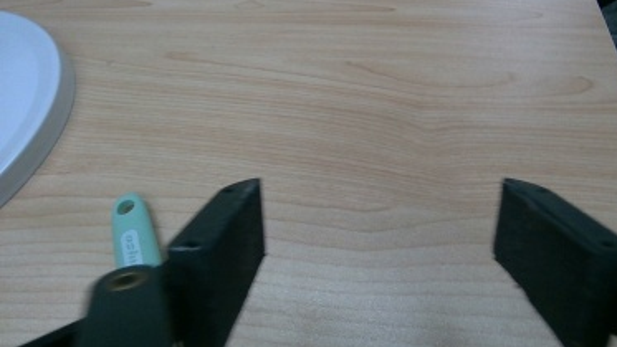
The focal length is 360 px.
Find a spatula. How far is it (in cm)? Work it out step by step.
Position in the image: (133, 235)
Endpoints: (113, 233), (152, 228)
Apparent size = sqrt((152 - 113)**2 + (233 - 228)**2) = 39 px
True size ~ 1.6 cm
Depth = focal length * true size / apparent size = 360 * 1.6 / 39 = 14.8 cm
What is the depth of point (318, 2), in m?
0.252
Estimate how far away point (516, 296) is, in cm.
14.0
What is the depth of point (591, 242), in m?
0.067
